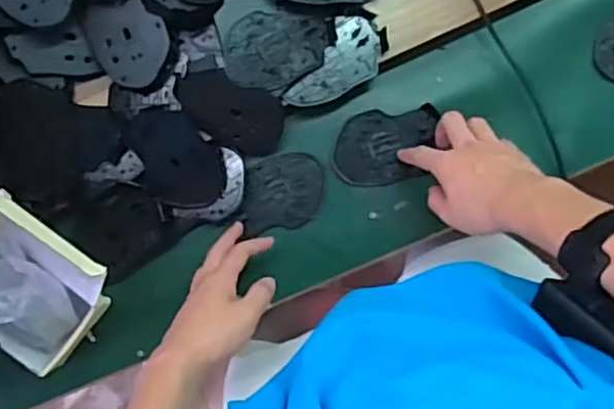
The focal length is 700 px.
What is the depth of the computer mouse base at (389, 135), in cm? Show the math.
Opposite edges: (334, 146), (432, 145)
Physical size ≈ 10.0 cm
Apparent size = √((432 - 334)² + (146 - 145)²) = 98 px
Distance = focal length · physical size / apparent size = 700 · 10.0 / 98 = 71.4 cm
